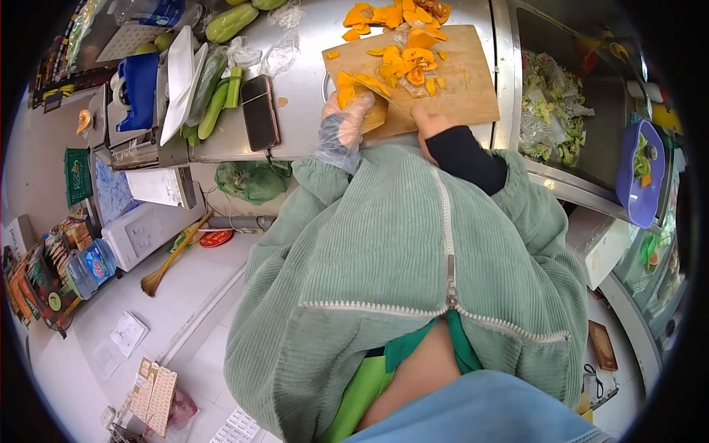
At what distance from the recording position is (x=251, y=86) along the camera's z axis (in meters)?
0.444

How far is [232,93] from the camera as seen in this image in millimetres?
394

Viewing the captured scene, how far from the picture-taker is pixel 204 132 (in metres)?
0.444

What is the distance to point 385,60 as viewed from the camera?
1.020ft

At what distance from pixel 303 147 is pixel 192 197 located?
0.402m

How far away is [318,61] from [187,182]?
0.490 metres

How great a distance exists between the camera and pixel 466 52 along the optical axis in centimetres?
27.6

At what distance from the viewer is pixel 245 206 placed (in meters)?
1.661

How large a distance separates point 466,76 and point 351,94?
0.214 m

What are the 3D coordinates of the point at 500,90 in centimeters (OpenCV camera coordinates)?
(29.6, -25.8, 30.8)

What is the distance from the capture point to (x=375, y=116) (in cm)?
32.9

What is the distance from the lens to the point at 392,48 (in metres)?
0.303

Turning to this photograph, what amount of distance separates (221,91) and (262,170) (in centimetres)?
88.8

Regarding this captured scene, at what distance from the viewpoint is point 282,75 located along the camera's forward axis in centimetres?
38.5

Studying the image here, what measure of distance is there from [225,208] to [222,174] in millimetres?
626

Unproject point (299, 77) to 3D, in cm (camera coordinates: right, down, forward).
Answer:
(-9.8, -29.2, 38.0)

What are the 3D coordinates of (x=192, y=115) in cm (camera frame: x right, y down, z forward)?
(-34.1, -23.6, 36.9)

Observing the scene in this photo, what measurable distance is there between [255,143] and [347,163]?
25.7 centimetres
